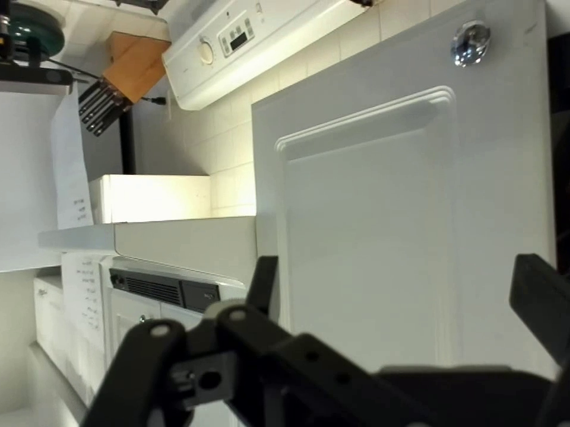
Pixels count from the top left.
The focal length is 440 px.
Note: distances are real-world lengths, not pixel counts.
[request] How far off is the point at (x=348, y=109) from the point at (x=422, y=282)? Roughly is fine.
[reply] ~18 cm
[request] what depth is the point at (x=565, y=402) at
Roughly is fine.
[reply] ~7 cm
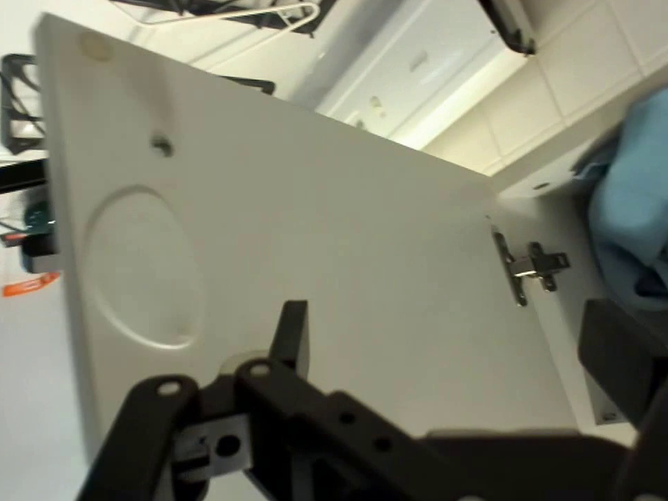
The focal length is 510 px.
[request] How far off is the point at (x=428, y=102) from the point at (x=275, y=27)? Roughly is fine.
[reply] ~31 cm
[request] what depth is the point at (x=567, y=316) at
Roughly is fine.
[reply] ~44 cm
